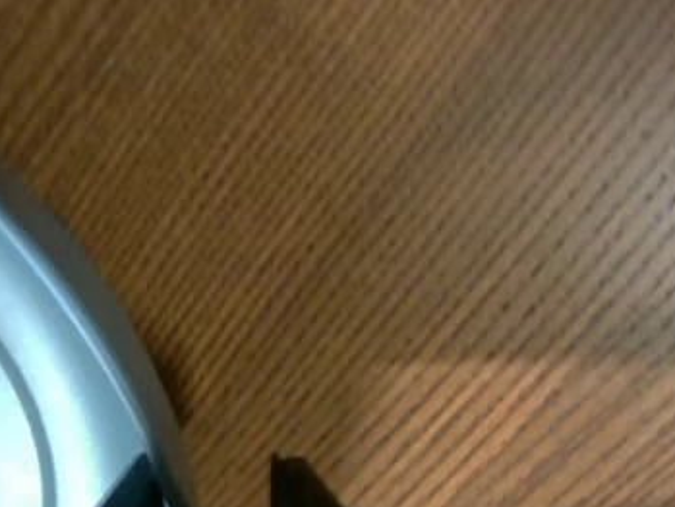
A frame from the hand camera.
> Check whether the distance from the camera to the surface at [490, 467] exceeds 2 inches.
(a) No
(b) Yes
b
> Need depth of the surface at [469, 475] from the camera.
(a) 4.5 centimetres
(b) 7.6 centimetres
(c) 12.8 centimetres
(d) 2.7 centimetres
c
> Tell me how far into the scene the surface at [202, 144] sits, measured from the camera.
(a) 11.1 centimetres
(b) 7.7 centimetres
a
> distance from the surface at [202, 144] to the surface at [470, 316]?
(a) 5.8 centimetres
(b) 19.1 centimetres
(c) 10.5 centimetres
a
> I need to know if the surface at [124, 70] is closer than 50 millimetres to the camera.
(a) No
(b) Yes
a
